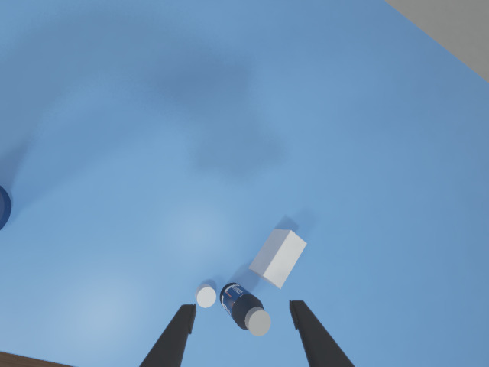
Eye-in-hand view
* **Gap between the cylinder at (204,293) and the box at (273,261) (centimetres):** 7.0 cm
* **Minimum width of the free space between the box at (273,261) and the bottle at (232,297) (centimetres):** 3.1 cm
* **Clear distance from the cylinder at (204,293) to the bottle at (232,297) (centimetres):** 1.2 cm
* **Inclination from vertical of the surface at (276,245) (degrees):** 1 deg
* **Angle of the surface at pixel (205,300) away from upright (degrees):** 90 deg
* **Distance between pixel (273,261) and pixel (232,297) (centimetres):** 8.1 cm
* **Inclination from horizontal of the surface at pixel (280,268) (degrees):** 0 deg
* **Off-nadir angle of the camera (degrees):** 21 deg
